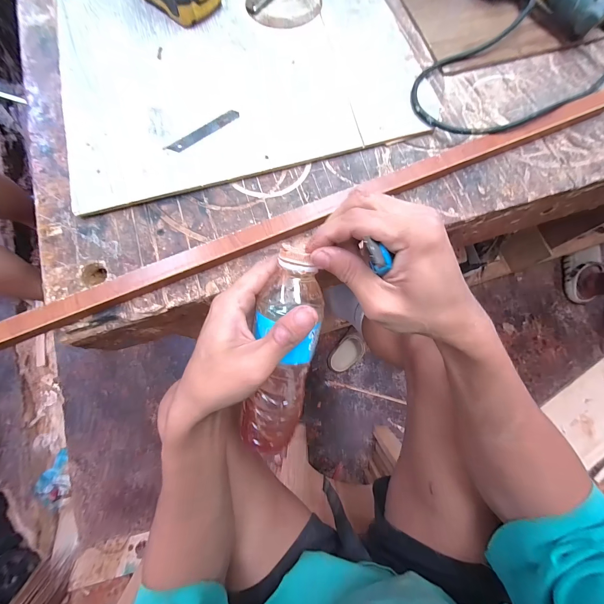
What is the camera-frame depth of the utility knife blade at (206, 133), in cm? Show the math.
Opposite edges: (171, 150), (238, 112)
True size across the line of sight: about 10.0 cm
Size in the image = sqrt((238 - 171)^2 + (150 - 112)^2) = 77 px
Focal length: about 270 px
Depth = focal length * true size / size in the image = 270 * 10.0 / 77 = 35.1 cm
